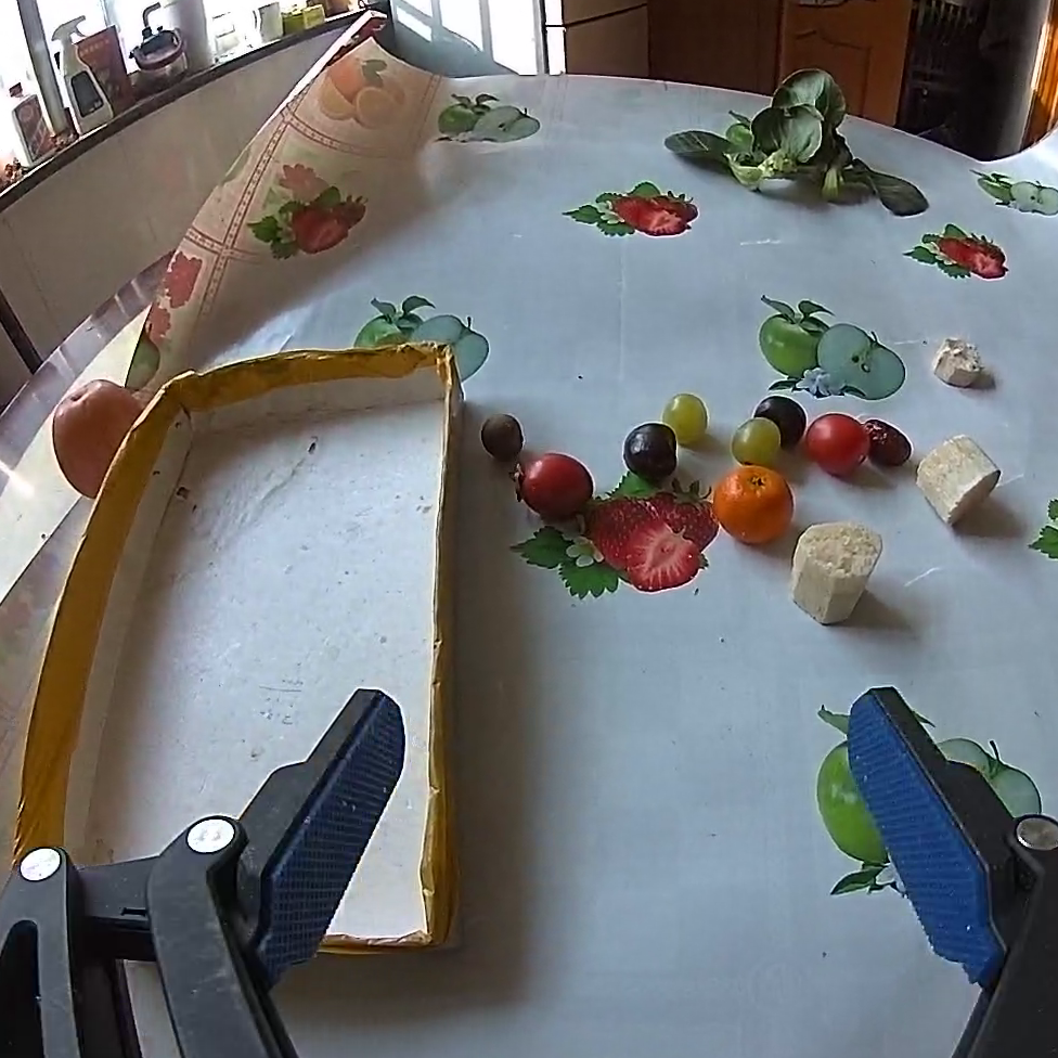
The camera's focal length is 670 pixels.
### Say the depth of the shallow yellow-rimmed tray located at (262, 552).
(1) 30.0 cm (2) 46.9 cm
1

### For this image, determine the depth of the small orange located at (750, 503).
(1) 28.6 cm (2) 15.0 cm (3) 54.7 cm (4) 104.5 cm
1

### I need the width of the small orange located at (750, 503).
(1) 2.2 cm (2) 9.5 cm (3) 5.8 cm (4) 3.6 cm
4

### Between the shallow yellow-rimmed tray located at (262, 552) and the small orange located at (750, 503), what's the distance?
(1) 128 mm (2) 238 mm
2

